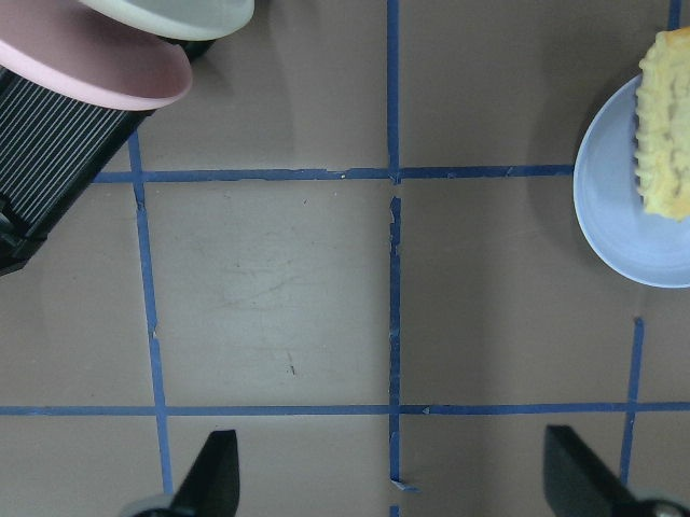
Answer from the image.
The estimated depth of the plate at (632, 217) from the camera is 46.4 cm.
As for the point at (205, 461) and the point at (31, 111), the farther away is the point at (31, 111).
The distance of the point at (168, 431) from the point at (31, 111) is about 33.1 cm.
